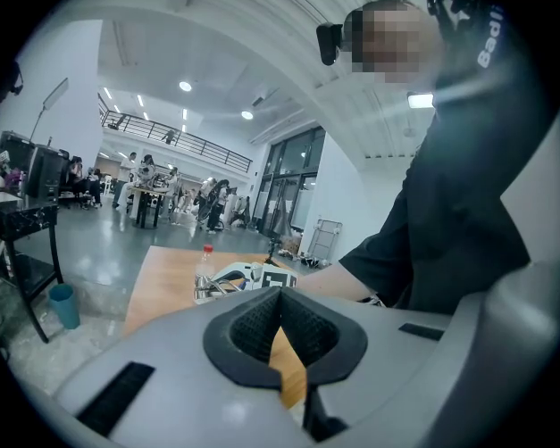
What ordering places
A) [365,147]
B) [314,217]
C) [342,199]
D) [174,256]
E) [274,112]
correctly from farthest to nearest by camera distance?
[274,112]
[314,217]
[342,199]
[365,147]
[174,256]

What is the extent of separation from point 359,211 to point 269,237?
3.36 meters

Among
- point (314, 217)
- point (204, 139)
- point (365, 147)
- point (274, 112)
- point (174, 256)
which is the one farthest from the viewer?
point (204, 139)

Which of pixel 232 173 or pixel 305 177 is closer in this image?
pixel 305 177

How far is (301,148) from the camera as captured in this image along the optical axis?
4822 millimetres

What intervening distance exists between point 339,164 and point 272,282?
3615 mm

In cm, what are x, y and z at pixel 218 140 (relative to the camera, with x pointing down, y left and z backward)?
(-388.9, 286.3, -533.5)

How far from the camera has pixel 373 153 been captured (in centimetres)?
223.4

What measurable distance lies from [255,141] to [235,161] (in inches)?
59.27

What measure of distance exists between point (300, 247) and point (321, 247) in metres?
0.67

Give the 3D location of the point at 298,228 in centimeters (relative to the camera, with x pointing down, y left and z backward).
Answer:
(15.8, -60.0, -427.5)

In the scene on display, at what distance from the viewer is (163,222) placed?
3050mm

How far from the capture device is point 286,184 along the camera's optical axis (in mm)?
5100

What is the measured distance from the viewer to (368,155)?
2.35 meters

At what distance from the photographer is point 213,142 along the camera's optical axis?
17.130 feet

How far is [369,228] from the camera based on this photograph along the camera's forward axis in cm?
244.4

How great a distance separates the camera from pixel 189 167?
5.05m

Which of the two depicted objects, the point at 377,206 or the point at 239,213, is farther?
the point at 239,213

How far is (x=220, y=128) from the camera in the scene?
5199 mm

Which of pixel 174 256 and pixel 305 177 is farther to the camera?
pixel 305 177

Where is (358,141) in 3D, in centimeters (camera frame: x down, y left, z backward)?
(-152.2, -145.3, -204.7)

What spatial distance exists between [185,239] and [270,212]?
3.47 meters

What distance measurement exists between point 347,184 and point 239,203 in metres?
4.62
